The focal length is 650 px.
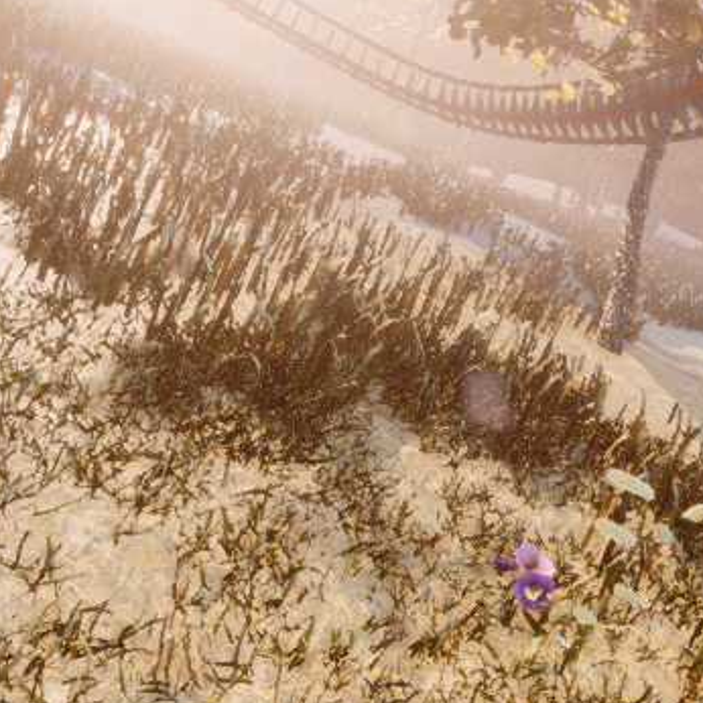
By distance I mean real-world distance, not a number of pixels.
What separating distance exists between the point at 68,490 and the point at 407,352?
6.51 metres

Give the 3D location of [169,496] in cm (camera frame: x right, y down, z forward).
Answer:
(-156, 122, 639)

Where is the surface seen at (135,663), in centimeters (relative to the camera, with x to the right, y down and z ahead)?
(-136, 197, 491)

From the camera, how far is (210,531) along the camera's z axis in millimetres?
5993

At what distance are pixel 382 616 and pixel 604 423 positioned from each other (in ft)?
23.8

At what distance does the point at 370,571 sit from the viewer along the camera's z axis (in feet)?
21.9

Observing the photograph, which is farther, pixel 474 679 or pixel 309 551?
pixel 309 551

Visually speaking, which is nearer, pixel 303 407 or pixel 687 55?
pixel 303 407

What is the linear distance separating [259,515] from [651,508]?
6.12 metres

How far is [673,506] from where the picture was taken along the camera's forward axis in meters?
9.37

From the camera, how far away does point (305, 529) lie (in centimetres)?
687

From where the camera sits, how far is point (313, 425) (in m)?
8.19

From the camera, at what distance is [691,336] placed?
26.3 meters

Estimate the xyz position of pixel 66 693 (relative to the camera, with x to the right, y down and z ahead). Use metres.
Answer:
(-1.64, 1.97, 4.54)

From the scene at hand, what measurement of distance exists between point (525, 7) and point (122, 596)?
14.8 meters

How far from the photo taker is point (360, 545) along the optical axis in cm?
684

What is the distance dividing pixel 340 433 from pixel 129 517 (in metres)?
3.16

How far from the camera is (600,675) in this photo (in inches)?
259

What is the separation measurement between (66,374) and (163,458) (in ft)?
4.29

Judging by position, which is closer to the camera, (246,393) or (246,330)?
(246,393)

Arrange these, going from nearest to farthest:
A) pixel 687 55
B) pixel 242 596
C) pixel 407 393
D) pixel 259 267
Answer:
pixel 242 596, pixel 407 393, pixel 259 267, pixel 687 55

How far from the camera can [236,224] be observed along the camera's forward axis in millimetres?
14237

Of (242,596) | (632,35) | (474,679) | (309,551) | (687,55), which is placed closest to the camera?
(242,596)
